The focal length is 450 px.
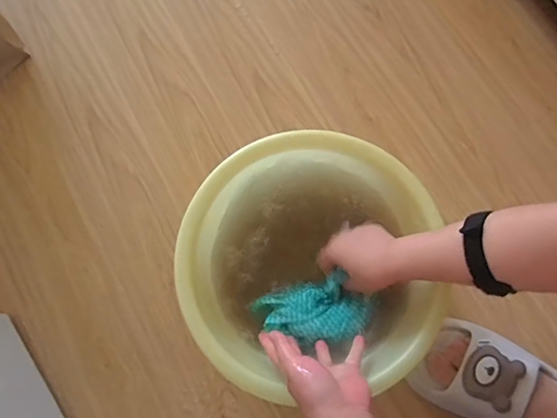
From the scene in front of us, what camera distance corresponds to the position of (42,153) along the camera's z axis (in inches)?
26.79

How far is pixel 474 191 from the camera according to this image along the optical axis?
67.3 centimetres

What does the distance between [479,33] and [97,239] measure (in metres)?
0.681

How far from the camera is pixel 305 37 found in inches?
29.07

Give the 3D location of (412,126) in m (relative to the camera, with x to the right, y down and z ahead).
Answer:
(0.209, -0.129, 0.702)

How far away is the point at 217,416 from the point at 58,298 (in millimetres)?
269

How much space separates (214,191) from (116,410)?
12.48 inches

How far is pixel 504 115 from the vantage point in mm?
710

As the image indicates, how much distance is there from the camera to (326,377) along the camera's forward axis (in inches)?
17.32

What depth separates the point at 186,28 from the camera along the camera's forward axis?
73.9 cm

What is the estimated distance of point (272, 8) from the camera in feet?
2.477

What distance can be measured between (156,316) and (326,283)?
238mm

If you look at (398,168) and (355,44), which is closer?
(398,168)

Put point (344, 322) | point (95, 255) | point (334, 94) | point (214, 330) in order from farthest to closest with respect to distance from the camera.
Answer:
point (334, 94) > point (95, 255) > point (344, 322) > point (214, 330)

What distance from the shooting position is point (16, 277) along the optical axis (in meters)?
0.628

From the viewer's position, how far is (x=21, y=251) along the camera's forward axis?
0.641 m

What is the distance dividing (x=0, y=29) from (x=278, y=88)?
0.409 m

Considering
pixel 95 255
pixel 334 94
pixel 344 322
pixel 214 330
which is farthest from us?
pixel 334 94

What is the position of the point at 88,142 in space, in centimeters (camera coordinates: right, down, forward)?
(-28.5, -10.0, 68.3)

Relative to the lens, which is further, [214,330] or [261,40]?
[261,40]

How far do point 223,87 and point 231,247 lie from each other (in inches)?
10.41

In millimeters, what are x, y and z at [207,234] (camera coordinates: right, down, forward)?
(-95, 33, 610)
